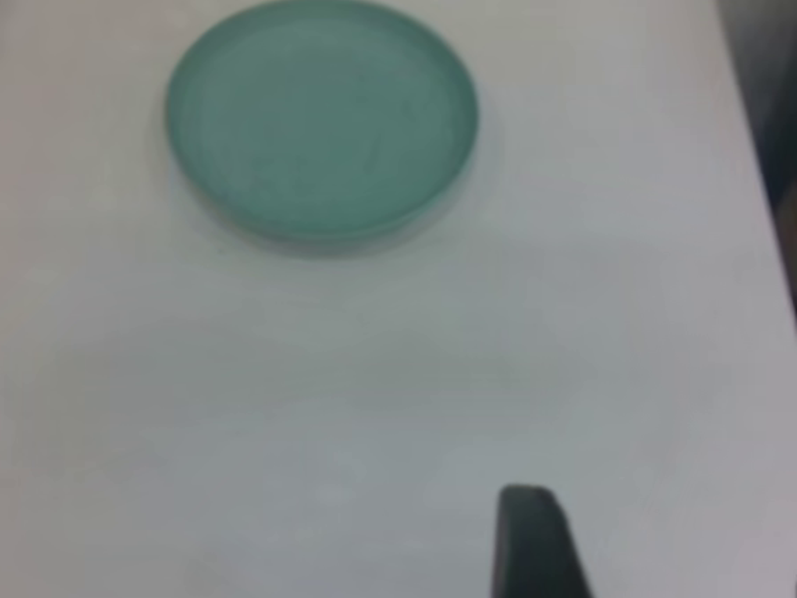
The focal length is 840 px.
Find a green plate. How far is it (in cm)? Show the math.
Location: (321, 114)
Opposite edges: (167, 119), (477, 119)
Apparent span = 477 - 167 = 310 px
Physical span ≈ 20.0 cm
Distance from the camera = focal length * physical span / apparent span = 840 * 20.0 / 310 = 54.2 cm
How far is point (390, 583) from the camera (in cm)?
42.6
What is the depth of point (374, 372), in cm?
47.9
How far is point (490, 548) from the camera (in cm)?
43.4
